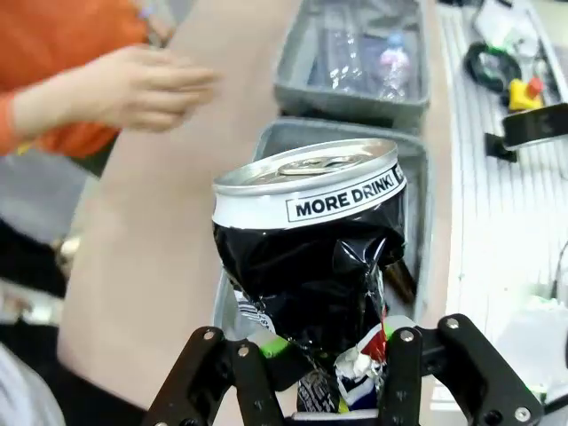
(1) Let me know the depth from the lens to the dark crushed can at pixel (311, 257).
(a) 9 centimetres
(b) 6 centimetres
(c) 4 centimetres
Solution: (a)
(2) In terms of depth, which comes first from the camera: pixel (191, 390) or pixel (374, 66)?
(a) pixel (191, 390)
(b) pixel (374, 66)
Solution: (a)
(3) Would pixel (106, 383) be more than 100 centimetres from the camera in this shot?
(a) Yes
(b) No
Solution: (b)
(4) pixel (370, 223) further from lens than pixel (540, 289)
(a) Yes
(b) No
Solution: (b)
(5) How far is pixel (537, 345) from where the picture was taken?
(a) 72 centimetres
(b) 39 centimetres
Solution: (b)
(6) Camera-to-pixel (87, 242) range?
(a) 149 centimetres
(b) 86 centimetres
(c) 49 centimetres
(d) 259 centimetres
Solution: (c)
